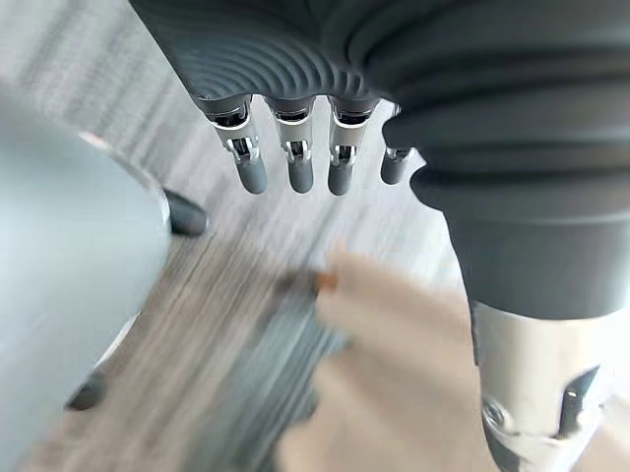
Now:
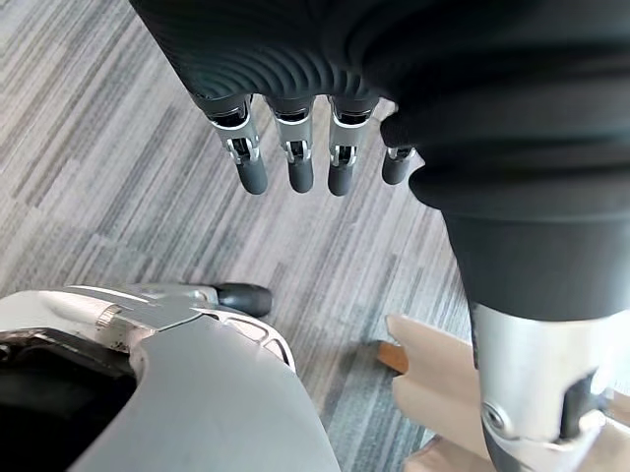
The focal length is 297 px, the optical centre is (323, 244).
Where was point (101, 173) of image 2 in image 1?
[13, 36]
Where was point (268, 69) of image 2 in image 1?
on the gripper
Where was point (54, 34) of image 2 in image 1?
out of view
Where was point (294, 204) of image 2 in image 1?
hidden
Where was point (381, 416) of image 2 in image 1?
[311, 335]
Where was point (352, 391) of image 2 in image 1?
[286, 312]
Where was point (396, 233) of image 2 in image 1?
hidden
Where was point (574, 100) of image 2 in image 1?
on the gripper
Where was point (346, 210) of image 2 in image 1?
hidden
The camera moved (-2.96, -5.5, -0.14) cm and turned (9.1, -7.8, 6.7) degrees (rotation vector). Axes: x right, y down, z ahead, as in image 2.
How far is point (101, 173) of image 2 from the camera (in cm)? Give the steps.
Match in image 1: (13, 36)
Lens distortion: too large to triangulate
Depth by eye ≈ 51.9 cm
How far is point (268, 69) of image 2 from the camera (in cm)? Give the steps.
Match in image 1: it moves with the camera, so can't triangulate
Depth by eye ≈ 7.8 cm
